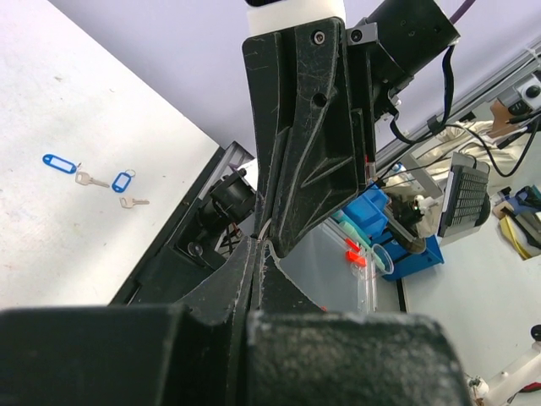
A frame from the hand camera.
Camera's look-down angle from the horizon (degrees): 34°
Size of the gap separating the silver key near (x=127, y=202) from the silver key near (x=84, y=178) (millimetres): 27 millimeters
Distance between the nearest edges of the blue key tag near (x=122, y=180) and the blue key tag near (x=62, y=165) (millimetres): 59 millimeters
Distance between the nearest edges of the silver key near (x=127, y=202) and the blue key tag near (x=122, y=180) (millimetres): 9 millimeters
